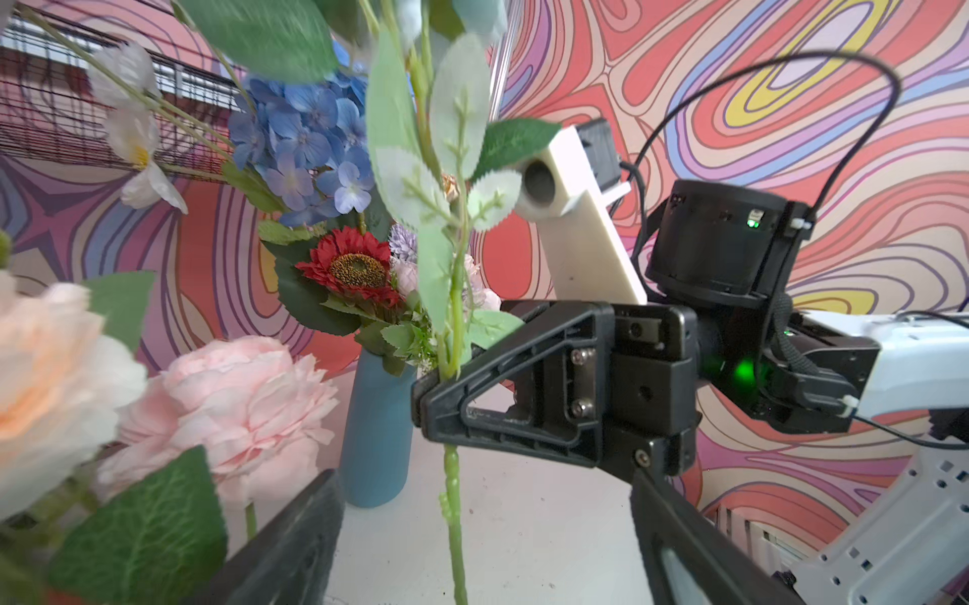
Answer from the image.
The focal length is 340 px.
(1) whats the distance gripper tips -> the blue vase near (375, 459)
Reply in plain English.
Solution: The Euclidean distance from the gripper fingertips to the blue vase near (375, 459) is 40.3 cm.
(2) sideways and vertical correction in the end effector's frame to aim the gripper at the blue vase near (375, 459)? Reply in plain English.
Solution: The alignment correction needed for the blue vase near (375, 459) in the tool frame is 14.3 cm to the left and 28.6 cm down.
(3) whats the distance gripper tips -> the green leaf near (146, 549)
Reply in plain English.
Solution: The Euclidean distance from the gripper fingertips to the green leaf near (146, 549) is 8.1 cm.
